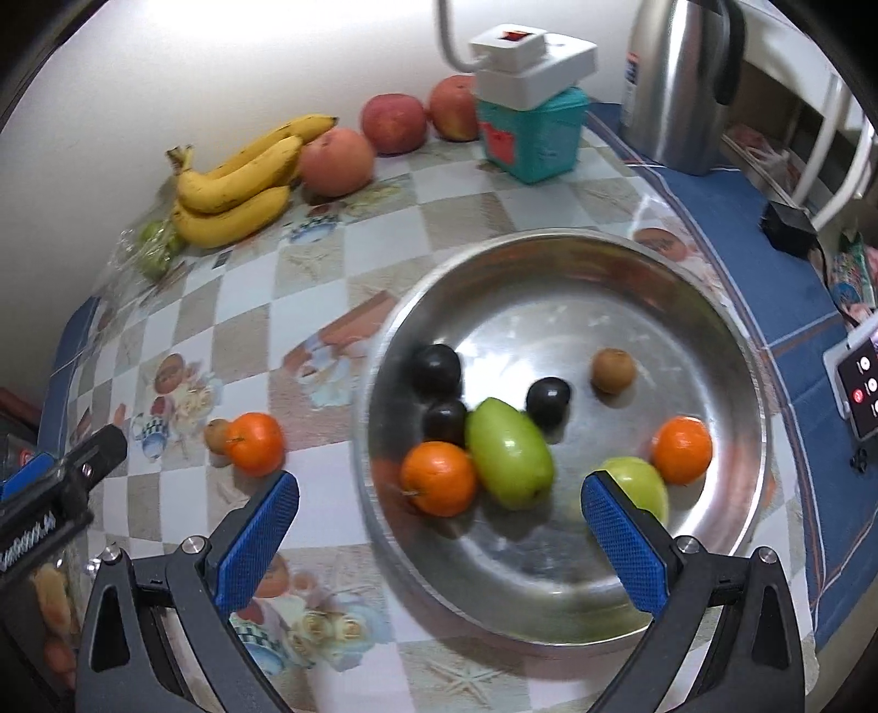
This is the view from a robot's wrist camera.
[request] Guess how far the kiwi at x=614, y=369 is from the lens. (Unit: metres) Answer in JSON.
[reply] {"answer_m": 0.161}
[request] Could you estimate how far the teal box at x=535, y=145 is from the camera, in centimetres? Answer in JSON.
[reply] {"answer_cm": 21.3}
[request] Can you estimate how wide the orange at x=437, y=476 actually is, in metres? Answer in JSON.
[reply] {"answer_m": 0.036}
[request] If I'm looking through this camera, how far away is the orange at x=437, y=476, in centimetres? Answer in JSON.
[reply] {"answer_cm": 14.5}
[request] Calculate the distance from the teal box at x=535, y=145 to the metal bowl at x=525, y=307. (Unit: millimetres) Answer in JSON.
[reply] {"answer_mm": 143}
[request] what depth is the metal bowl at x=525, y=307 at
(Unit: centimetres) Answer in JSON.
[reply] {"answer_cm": 20.4}
